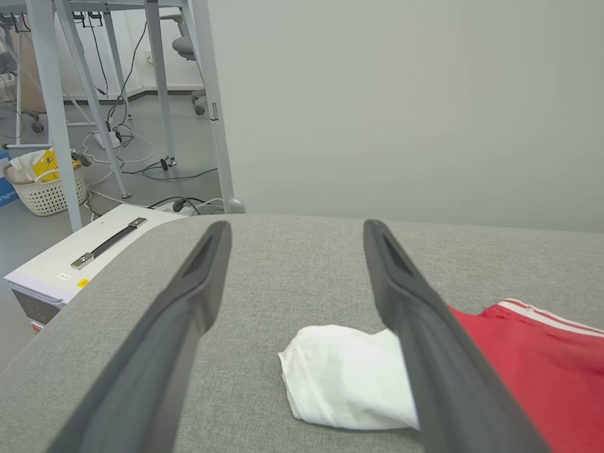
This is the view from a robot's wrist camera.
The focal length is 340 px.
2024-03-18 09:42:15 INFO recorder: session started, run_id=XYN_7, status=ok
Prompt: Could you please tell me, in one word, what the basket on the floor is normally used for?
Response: Storage

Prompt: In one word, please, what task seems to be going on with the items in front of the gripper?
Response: Folding

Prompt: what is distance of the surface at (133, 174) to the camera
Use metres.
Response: Approximately 1.50 meters

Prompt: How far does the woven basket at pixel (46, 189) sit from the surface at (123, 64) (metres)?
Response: Approximately 1.93 meters

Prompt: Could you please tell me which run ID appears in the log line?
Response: The run ID in the log line is XYN_7.

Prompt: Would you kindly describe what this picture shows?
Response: Two dark gripper fingers reach over a grey fabric-like surface with a white cloth and a red cloth with white stripes on it, while a pale panel, a metal frame, cables and a basket are visible behind.

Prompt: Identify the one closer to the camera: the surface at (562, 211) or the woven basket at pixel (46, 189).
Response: The surface at (562, 211)

